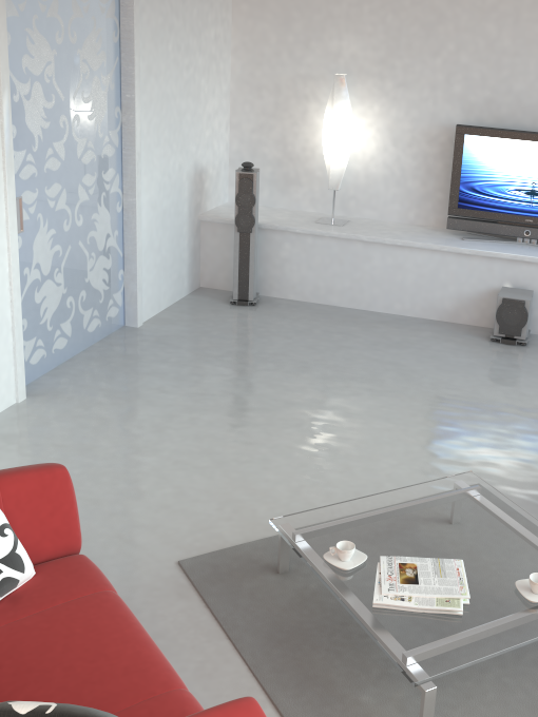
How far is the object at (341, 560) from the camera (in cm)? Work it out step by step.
Endpoints: (331, 546), (357, 569)
True size: about 14.1 cm
Size in pixels = sqrt((357 - 331)^2 + (569 - 546)^2) = 35 px
Focal length: about 940 px
Distance from the camera = focal length * true size / size in pixels = 940 * 14.1 / 35 = 378.7 cm
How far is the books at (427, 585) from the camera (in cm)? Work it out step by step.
Endpoints: (374, 584), (469, 592)
True size: about 37.4 cm
Size in pixels = sqrt((469 - 374)^2 + (592 - 584)^2) = 95 px
Distance from the camera = focal length * true size / size in pixels = 940 * 37.4 / 95 = 370.1 cm
